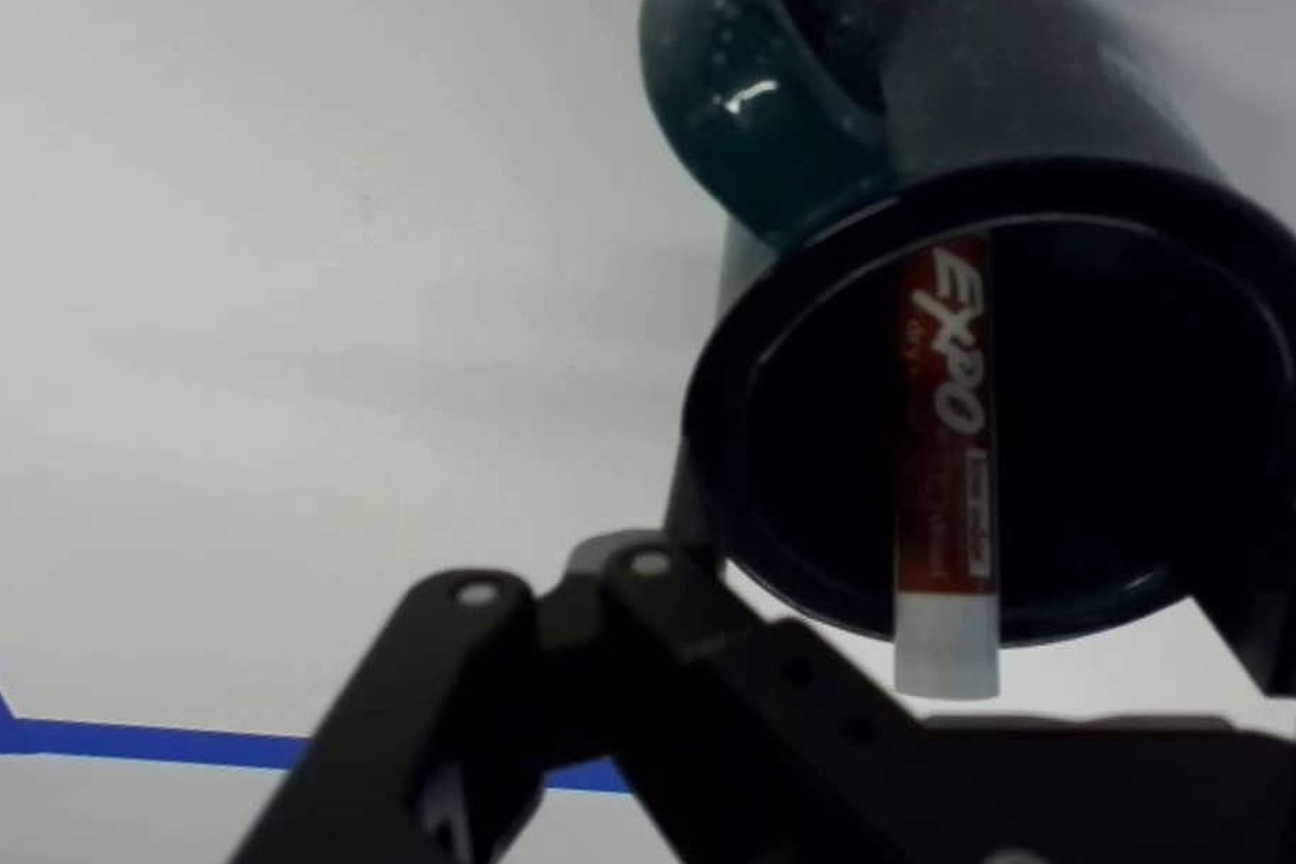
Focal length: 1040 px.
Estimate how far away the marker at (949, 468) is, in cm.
17.5
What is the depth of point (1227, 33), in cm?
21.1
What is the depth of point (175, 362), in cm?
27.2
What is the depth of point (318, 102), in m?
0.224
